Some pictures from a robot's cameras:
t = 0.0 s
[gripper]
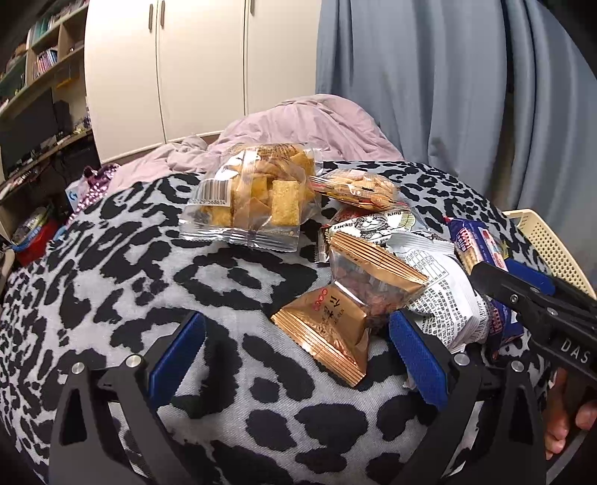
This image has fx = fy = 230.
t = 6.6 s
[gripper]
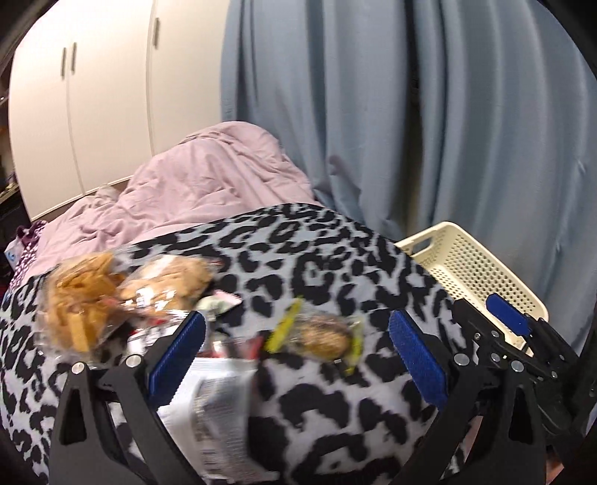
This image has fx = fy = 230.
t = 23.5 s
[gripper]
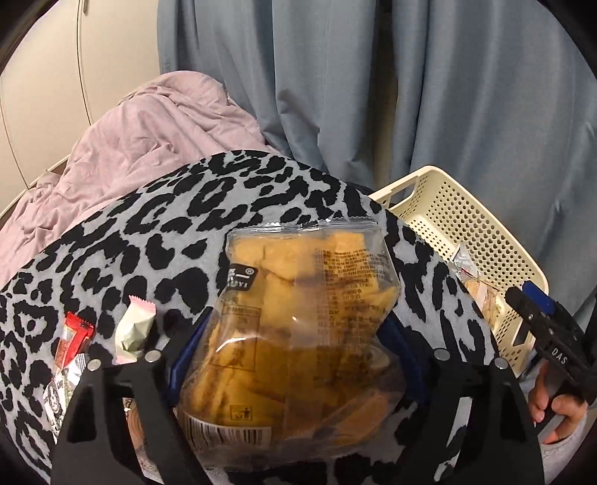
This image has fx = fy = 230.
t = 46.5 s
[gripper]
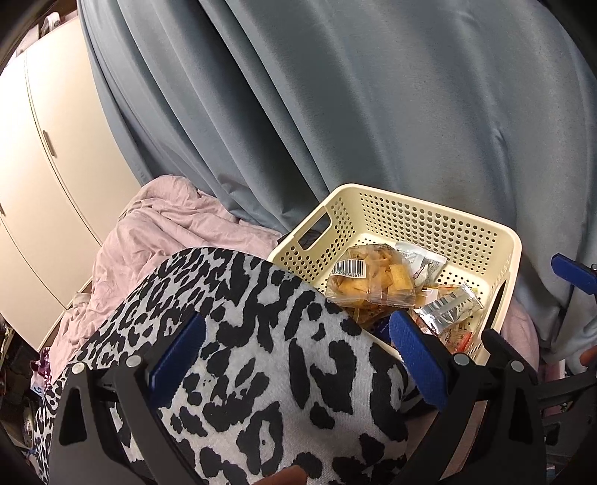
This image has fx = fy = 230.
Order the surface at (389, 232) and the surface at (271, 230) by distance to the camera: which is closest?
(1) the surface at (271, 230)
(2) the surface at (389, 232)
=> 2
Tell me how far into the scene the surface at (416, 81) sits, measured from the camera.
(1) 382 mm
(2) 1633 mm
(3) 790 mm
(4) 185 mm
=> 4
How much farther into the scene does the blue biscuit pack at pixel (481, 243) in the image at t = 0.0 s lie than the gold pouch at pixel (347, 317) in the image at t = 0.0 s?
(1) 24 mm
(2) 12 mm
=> 1
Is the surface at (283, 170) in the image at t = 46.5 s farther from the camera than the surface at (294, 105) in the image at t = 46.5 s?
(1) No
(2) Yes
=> 2
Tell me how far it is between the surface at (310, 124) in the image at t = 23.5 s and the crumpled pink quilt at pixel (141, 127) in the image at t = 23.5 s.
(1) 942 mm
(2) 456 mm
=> 2
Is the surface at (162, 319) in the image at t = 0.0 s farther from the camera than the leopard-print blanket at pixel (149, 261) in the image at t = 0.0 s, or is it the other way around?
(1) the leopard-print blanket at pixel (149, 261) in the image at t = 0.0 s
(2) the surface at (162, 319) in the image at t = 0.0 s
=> 1
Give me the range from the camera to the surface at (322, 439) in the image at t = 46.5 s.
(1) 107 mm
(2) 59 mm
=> 1
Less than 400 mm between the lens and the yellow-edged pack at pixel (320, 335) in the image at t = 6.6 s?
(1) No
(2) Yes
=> 2
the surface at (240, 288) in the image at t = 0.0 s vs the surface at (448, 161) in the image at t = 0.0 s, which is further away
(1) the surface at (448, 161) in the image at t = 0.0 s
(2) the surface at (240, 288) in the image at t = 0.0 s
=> 1
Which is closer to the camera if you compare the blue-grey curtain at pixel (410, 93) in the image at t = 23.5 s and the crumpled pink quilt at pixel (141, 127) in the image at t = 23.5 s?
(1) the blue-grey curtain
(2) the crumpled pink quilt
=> 1
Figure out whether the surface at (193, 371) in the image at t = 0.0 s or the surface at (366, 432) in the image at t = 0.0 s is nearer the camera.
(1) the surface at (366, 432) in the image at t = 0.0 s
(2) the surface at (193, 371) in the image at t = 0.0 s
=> 1
